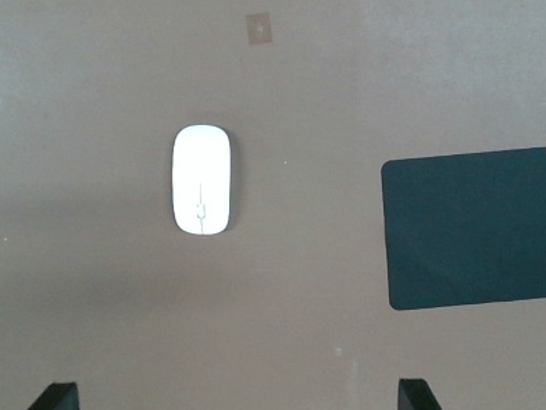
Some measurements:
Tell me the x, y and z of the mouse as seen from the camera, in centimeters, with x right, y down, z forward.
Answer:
(-7.4, -0.5, 54.5)
